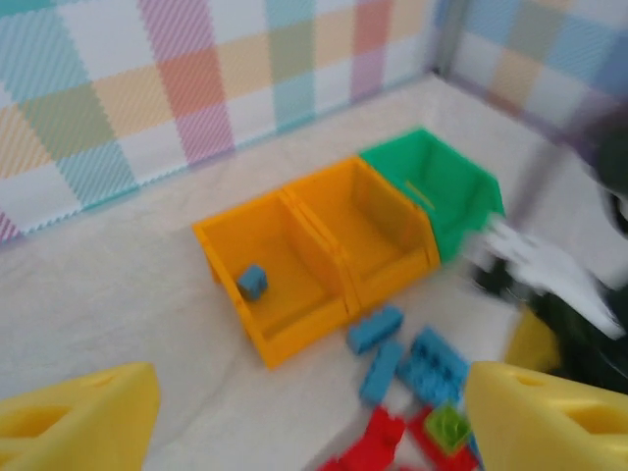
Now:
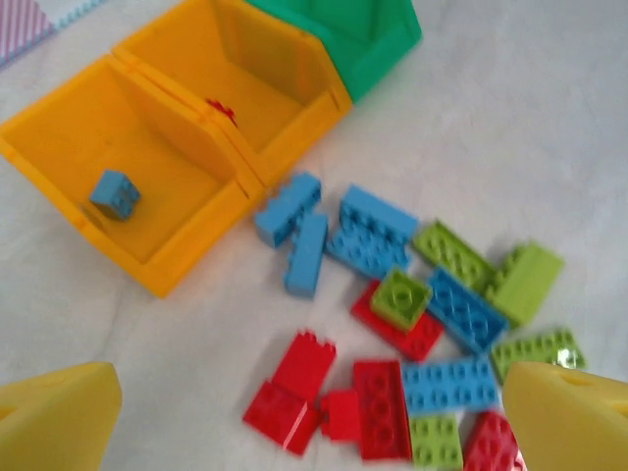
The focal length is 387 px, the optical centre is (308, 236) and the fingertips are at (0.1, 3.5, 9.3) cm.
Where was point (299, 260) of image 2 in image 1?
[376, 373]
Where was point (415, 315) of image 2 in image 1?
[457, 444]
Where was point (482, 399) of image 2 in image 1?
out of view
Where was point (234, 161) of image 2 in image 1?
[345, 284]
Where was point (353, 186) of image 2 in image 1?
[427, 327]
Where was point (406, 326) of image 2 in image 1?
[448, 452]
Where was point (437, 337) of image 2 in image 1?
[471, 469]
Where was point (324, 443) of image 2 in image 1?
out of view
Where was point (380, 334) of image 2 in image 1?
[425, 451]
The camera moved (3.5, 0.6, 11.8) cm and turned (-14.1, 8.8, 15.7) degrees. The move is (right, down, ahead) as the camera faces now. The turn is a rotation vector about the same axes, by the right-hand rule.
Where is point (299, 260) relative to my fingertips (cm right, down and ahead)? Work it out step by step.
In image 1: (376, 373)
Lens distortion: small
With the camera's turn undone = (376, 373) rotated by (14.1, -8.8, -15.7) degrees = (334, 258)
Disparity in x = 334 - 299 = 35 px
Pixels from centre = 334 - 308 = 26 px
Depth = (focal length * move right - pixels from centre * move ahead) / disparity = (387 * 3.5 - 26 * 11.8) / 35 = (1354.5 - 306.8) / 35 = 1047.7 / 35 = 29.9 cm
Right of the camera = (x - centre x) * depth / focal length = (299 - 308) * 29.9 / 387 = -0.7 cm
Down from the camera = (y - centre y) * depth / focal length = (260 - 236) * 29.9 / 387 = 1.9 cm
From the fingertips = (right, down, depth) - fingertips = (-0.7, 1.9, 29.9) - (0.1, 3.5, 9.3) = (-0.8, -1.6, 20.6) cm
Between the fingers? no
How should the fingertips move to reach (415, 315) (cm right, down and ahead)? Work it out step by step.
In image 1: (457, 444)
Lens distortion: small, but the shift is too small to rely on once the turn is undone
Estimated depth ~ 26.1 cm
Right of the camera = (x - centre x) * depth / focal length = (415 - 308) * 26.1 / 387 = 7.2 cm
Down from the camera = (y - centre y) * depth / focal length = (315 - 236) * 26.1 / 387 = 5.3 cm
From the fingertips = (right, down, depth) - fingertips = (7.2, 5.3, 26.1) - (0.1, 3.5, 9.3) = (7.1, 1.8, 16.8) cm
Between the fingers? no
